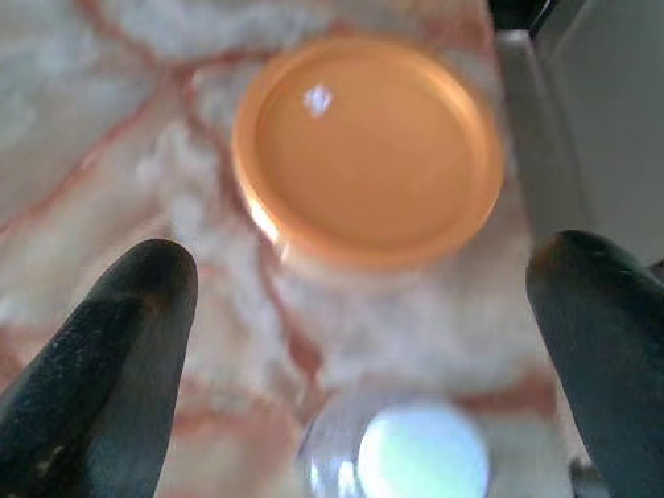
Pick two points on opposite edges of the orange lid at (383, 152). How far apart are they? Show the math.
True span ≈ 12.9 cm
Opposite edges: (232, 152), (502, 152)
Span in the image = 502 − 232 = 270 px
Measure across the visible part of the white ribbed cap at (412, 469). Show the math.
True span ≈ 3.1 cm
Opposite edges: (358, 469), (489, 469)
Span in the image = 489 − 358 = 131 px
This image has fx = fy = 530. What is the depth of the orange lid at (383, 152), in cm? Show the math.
Distance = focal length × true span ÷ span in the image = 530 × 12.9 ÷ 270 = 25.3 cm
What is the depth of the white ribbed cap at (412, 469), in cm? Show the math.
Distance = focal length × true span ÷ span in the image = 530 × 3.1 ÷ 131 = 12.5 cm
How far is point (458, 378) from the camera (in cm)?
27.1
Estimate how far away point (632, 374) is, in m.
0.072
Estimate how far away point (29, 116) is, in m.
0.294
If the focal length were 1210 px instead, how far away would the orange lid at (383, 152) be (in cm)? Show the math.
Distance = focal length × true span ÷ span in the image = 1210 × 12.9 ÷ 270 = 57.8 cm
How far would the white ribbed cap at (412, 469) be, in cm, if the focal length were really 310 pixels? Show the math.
Distance = focal length × true span ÷ span in the image = 310 × 3.1 ÷ 131 = 7.3 cm
